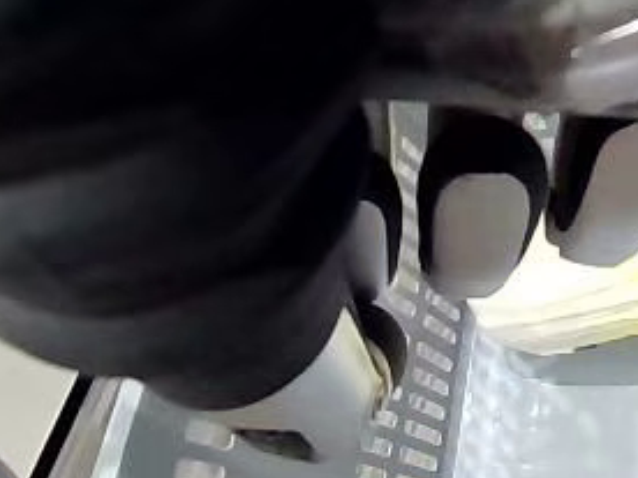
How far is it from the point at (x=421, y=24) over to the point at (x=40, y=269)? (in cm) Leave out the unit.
4.0

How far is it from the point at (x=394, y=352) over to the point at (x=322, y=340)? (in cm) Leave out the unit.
3.5

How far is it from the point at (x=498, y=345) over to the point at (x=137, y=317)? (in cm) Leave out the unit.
28.4

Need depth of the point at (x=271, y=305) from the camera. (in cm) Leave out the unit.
7.4

